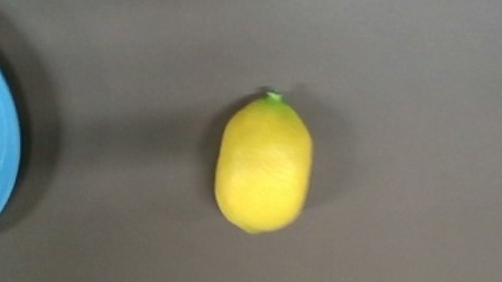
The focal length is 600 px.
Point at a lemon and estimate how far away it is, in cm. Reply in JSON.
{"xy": [267, 147], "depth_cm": 35.4}
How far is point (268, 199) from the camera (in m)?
0.36
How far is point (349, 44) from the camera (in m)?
0.40
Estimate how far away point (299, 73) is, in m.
0.40
